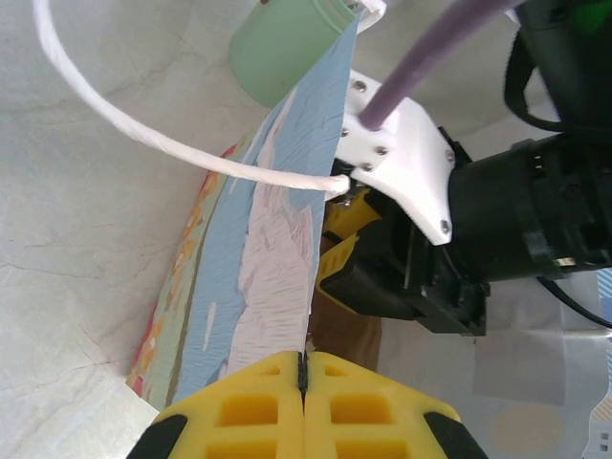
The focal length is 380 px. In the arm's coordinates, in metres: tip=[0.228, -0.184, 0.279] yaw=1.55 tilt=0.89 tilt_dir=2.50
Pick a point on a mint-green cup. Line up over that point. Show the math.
Mint-green cup: pixel (285, 35)
Going straight down, the gripper lands at: (242, 361)
Error right in the picture ≈ 0.099 m
Error up in the picture ≈ 0.259 m
Picture right, in the arm's axes = (cos(yaw), sin(yaw)) = (cos(1.55), sin(1.55)) = (0.021, 1.000)
Picture up, in the arm's axes = (-sin(yaw), cos(yaw)) = (-1.000, 0.021)
Move = error right × picture right + error up × picture up = 0.099 × (0.021, 1.000) + 0.259 × (-1.000, 0.021) = (-0.257, 0.104) m
Target = tip + move = (0.228, -0.184) + (-0.257, 0.104) = (-0.029, -0.080) m
Distance to move = √((-0.257)² + 0.104²) = 0.277 m
Lined up before the move (within 0.02 m)? 0.277 ≥ 0.02, so no
